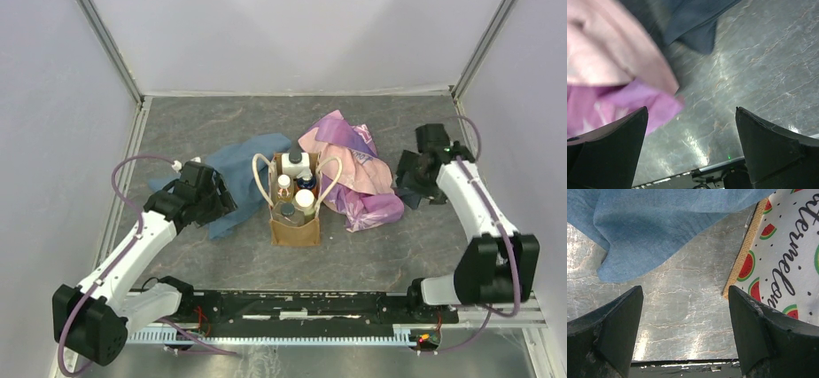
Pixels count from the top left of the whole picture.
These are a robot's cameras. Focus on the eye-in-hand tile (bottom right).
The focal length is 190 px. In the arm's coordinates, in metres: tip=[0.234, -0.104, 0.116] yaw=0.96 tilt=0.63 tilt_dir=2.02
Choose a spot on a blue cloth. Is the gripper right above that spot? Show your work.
Blue cloth: at (665, 200)
Going straight down, the gripper lands at: (662, 260)
Gap right in the image ~ 0.000 m
Gap up in the image ~ 0.065 m
Image right, in the arm's axes = (cos(yaw), sin(yaw)) = (cos(0.96), sin(0.96)) = (0.574, 0.819)
Image up, in the arm's axes = (-sin(yaw), cos(yaw)) = (-0.819, 0.574)
Move = gap right * image right + gap up * image up = 0.000 * (0.574, 0.819) + 0.065 * (-0.819, 0.574) = (-0.053, 0.037) m
Target = tip + move = (0.234, -0.104) + (-0.053, 0.037) = (0.181, -0.067) m
Length of the move = sqrt((-0.053)**2 + 0.037**2) = 0.065 m
Lined up (within 0.02 m)? 0.065 >= 0.02, so no
